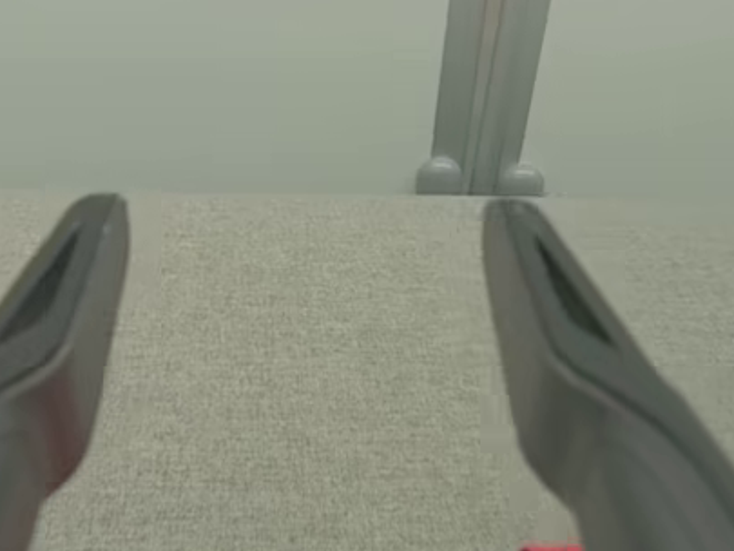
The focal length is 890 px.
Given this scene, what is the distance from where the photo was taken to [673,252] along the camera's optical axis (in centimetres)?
42.0

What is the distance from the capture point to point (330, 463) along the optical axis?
0.284m

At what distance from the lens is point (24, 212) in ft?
1.352

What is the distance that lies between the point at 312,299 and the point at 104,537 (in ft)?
0.439

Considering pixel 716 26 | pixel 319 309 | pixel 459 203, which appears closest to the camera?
pixel 319 309

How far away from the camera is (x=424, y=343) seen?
339 millimetres

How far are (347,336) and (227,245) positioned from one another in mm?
85

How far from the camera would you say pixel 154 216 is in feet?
1.364

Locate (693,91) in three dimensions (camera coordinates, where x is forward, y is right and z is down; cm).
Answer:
(75.7, 27.3, -15.6)

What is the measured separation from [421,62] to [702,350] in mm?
435

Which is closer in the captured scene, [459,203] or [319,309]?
[319,309]

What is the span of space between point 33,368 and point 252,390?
9.25 inches

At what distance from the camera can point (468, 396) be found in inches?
12.43

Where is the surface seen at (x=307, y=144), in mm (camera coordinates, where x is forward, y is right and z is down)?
(756, -50, -114)

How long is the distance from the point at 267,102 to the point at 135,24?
0.126 meters

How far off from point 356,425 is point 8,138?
53.7 centimetres

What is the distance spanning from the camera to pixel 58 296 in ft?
0.280

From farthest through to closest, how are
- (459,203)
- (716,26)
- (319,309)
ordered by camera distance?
(716,26), (459,203), (319,309)

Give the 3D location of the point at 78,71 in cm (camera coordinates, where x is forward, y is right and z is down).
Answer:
(69.2, -23.3, -16.6)

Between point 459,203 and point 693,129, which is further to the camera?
point 693,129

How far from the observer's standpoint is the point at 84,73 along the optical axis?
0.693m

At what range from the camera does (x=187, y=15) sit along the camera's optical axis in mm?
678
